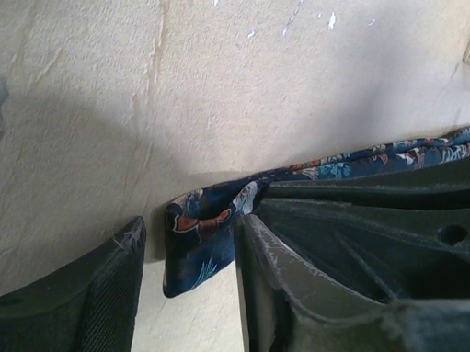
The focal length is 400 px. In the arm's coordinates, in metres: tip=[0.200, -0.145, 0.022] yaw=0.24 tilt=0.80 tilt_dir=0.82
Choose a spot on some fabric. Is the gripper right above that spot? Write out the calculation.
Fabric: pixel (204, 212)
Spot straight below the gripper: (183, 214)
Gap right in the picture ~ 0.010 m
Gap up in the picture ~ -0.004 m
Picture right, in the arm's axes = (cos(yaw), sin(yaw)) = (cos(0.24), sin(0.24)) = (0.971, 0.238)
Picture up, in the arm's axes = (-sin(yaw), cos(yaw)) = (-0.238, 0.971)
Move = gap right * picture right + gap up * picture up = 0.010 * (0.971, 0.238) + (-0.004) * (-0.238, 0.971) = (0.011, -0.002) m
Target = tip + move = (0.200, -0.145) + (0.011, -0.002) = (0.211, -0.147) m
Length of the move = sqrt(0.011**2 + (-0.002)**2) = 0.011 m
Lined up (within 0.02 m)? 0.011 < 0.02, so yes
